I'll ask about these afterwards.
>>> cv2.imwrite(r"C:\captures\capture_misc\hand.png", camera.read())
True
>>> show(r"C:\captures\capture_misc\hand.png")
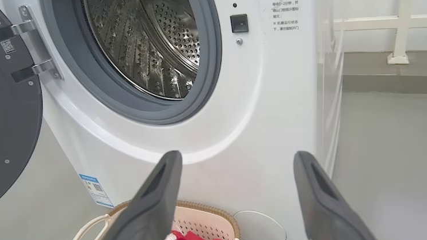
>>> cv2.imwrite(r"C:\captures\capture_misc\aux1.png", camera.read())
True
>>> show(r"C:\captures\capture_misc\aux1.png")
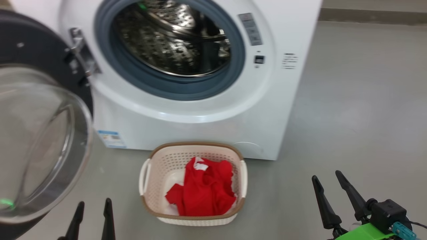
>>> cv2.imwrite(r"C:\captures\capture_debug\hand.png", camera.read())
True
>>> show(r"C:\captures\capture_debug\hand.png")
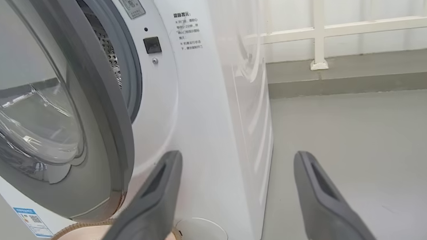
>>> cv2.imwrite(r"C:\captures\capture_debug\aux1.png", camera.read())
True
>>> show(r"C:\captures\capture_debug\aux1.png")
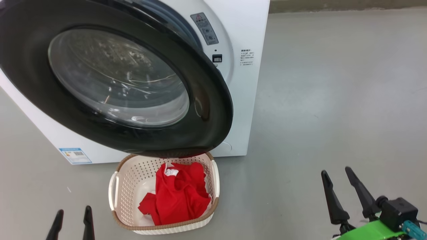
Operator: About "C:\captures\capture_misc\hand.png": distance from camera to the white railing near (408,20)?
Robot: around 102.6cm
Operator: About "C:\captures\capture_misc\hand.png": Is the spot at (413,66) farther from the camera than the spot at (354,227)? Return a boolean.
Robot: true
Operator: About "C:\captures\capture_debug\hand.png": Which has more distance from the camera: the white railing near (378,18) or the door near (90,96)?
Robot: the white railing
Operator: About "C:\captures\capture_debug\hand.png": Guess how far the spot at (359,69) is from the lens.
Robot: around 115.5cm
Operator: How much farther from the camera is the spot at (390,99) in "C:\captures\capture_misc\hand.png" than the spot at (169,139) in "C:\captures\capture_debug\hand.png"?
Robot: 53.0cm
